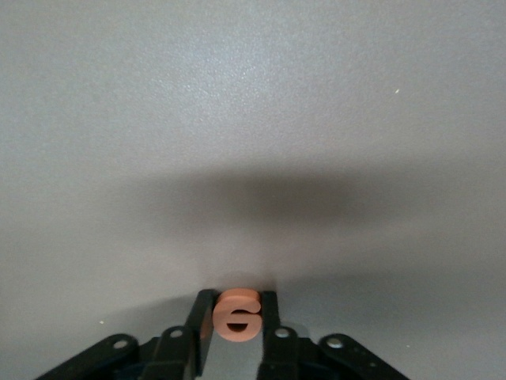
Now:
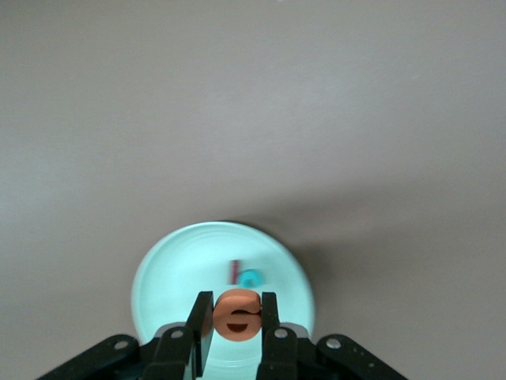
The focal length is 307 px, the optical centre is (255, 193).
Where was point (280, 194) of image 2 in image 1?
out of view
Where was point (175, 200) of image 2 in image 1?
out of view
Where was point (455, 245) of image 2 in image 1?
[212, 186]
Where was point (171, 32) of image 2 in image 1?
out of view
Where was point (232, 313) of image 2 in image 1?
moved
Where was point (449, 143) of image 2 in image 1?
out of view
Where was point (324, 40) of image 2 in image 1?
out of view
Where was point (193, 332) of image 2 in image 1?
on the gripper
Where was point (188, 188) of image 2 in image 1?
out of view
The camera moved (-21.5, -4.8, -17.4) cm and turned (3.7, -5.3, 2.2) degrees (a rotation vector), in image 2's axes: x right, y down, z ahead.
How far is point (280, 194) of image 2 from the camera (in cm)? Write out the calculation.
Same point in image 1: out of view, so can't triangulate
Depth by eye ≈ 33.1 cm
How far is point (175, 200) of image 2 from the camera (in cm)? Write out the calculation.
Same point in image 1: out of view, so can't triangulate
Depth by eye ≈ 34.5 cm
